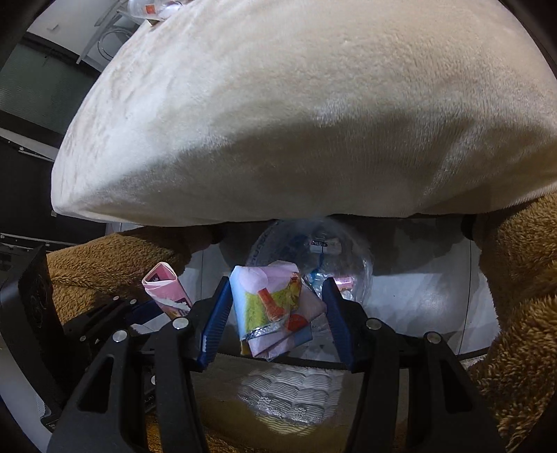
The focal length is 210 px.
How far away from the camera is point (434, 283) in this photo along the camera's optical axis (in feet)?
1.304

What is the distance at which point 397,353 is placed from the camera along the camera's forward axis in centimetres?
5.7

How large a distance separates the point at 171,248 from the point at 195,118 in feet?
1.129

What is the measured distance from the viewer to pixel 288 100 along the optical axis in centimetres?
8.7

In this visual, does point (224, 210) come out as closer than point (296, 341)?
No

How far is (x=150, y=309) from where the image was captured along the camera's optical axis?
0.506ft

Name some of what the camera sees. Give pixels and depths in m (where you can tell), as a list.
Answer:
- crumpled colourful wrapper (272, 299): 0.101 m
- plastic bottle (146, 5)

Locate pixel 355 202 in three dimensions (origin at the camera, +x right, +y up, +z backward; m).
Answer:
(0.068, 0.025, -0.172)

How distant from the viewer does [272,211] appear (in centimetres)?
21.6

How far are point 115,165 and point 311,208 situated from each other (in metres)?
0.192

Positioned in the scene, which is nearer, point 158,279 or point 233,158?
point 233,158

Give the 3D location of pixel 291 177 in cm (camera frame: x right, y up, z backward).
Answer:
(1.1, 3.6, -13.9)

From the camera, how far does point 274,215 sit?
0.752 ft

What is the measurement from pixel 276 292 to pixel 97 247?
0.311 meters

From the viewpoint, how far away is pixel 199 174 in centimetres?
14.3

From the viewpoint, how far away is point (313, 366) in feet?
1.573

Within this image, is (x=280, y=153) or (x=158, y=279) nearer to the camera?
(x=280, y=153)

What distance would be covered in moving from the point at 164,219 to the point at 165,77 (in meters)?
0.182
